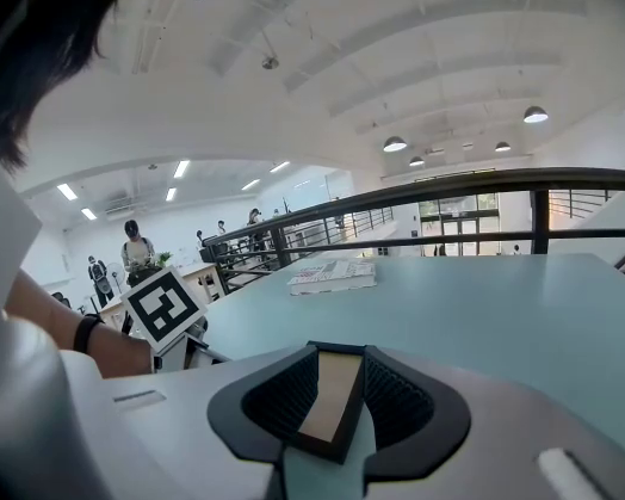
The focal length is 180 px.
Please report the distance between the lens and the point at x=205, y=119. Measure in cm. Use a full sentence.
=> Looking through the camera, the point at x=205, y=119 is about 217.4 centimeters away.
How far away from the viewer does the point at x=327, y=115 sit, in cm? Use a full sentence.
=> Looking through the camera, the point at x=327, y=115 is about 392.6 centimeters away.
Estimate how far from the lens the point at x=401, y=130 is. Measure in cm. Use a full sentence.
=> The point at x=401, y=130 lies at roughly 445.6 centimeters from the camera.
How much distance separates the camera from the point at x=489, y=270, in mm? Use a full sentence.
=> The point at x=489, y=270 sits 322 millimeters from the camera.
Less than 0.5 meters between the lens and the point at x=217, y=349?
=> yes
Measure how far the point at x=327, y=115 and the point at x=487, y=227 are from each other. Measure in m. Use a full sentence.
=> The real-world distance between the point at x=327, y=115 and the point at x=487, y=227 is approximately 5.832 meters.
